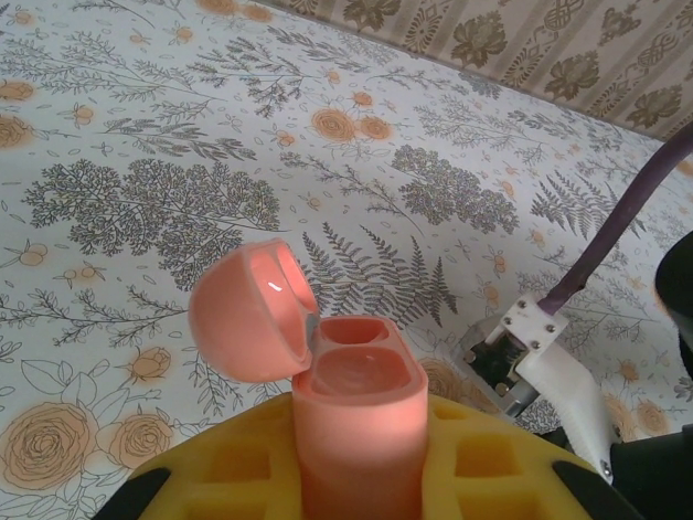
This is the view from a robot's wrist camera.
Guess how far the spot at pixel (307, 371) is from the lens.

about 6.8 centimetres

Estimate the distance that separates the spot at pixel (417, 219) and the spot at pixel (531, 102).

about 28.6 centimetres

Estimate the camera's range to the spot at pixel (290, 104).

about 38.3 centimetres

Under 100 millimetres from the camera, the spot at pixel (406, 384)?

yes

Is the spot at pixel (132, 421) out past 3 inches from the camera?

yes

